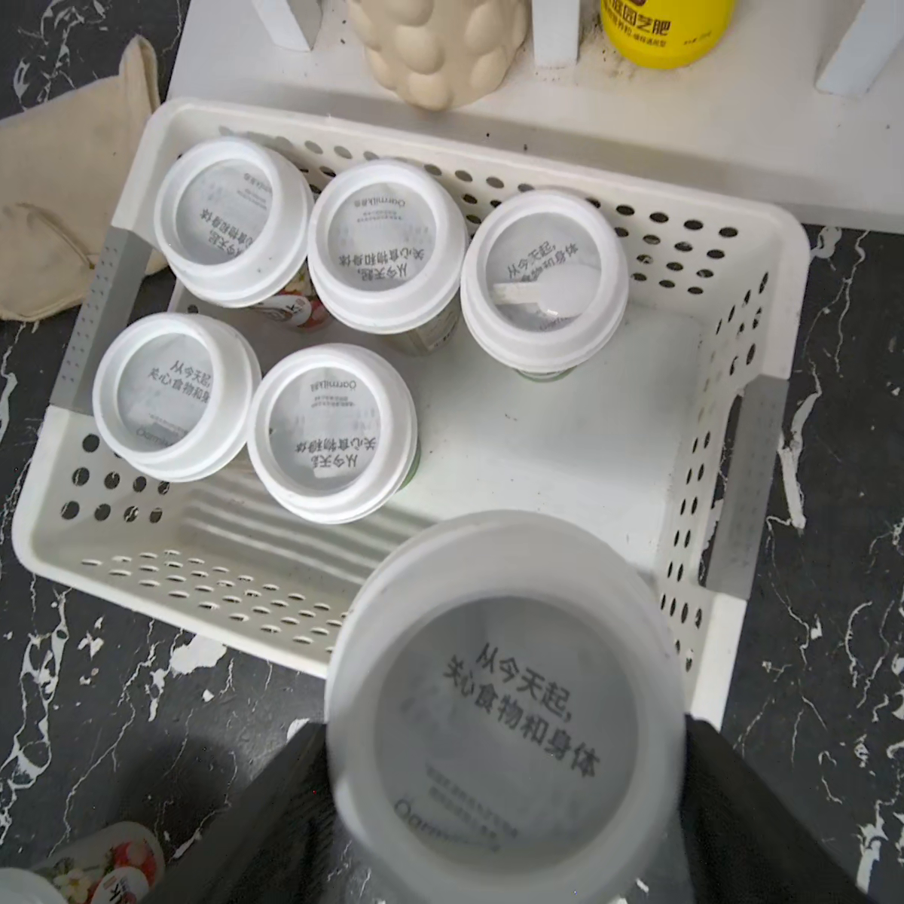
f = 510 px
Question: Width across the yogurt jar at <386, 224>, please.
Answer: Approx. 6.6 cm.

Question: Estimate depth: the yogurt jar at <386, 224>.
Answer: Approx. 22.8 cm.

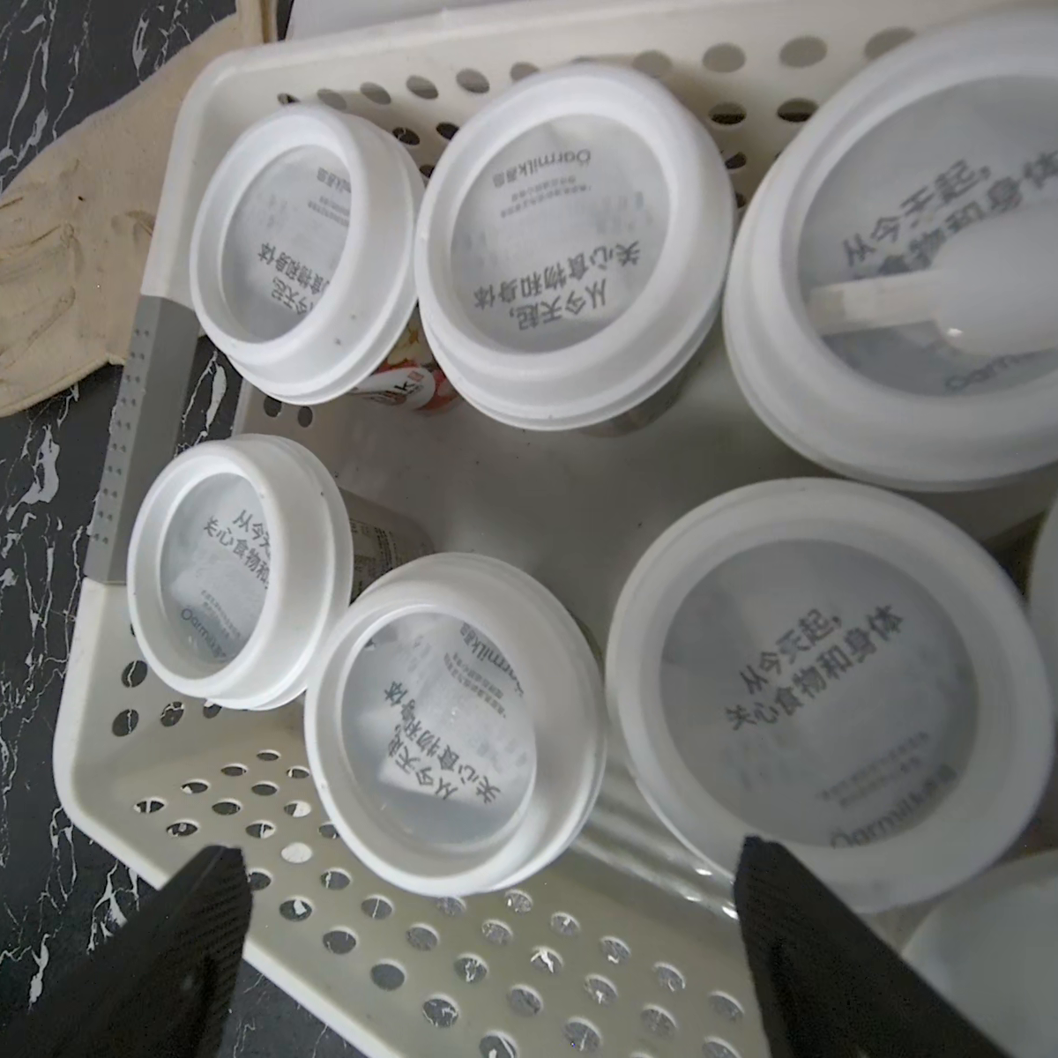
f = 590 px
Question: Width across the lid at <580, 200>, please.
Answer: Approx. 6.6 cm.

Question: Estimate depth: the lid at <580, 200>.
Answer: Approx. 13.0 cm.

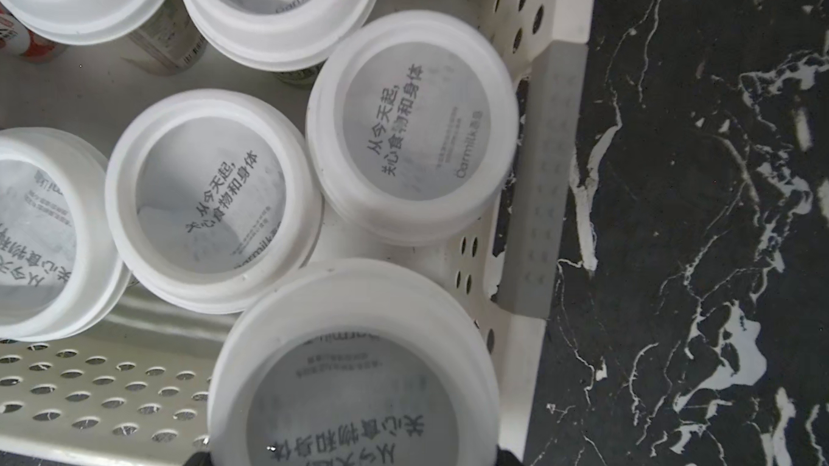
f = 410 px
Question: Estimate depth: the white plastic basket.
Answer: Approx. 17.1 cm.

